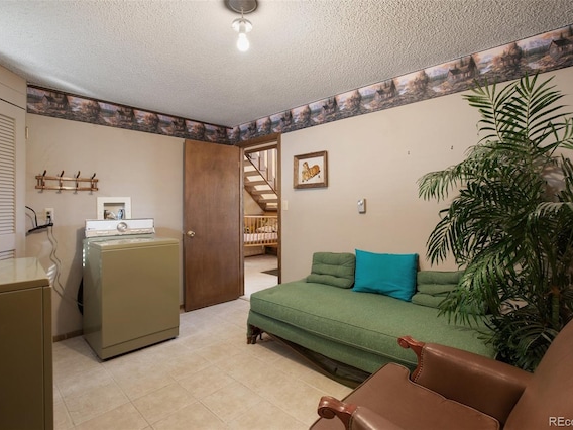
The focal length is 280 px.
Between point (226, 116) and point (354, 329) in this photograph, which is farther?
point (226, 116)

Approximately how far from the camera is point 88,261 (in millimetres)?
2745

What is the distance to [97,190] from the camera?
316cm

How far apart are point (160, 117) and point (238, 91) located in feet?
4.30

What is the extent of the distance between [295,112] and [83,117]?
7.60 feet

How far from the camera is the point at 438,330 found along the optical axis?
5.93 ft

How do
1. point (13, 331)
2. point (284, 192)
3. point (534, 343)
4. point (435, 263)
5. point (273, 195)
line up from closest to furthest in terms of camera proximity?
point (13, 331)
point (534, 343)
point (435, 263)
point (284, 192)
point (273, 195)

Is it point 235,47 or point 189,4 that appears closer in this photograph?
point 189,4

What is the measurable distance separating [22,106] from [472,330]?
4016 millimetres

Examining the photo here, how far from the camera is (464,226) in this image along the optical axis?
5.86 ft

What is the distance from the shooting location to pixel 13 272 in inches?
49.3

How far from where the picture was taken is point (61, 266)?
2950 millimetres

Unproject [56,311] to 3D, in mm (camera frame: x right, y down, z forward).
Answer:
(-2339, 984, 2953)

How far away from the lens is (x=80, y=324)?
3.08m

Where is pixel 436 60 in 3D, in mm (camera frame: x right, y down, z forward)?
(1235, -1274, 2314)

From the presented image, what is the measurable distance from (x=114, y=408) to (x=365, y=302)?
1.91 meters

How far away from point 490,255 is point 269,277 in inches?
170

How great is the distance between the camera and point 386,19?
5.89 ft

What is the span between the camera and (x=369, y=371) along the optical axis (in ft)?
6.20

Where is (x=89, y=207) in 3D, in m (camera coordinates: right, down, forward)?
(-2.13, -0.08, 3.12)

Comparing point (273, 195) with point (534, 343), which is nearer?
point (534, 343)

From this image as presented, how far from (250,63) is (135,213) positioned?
2.23 m

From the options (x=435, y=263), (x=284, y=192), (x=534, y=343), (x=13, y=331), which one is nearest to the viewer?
(x=13, y=331)
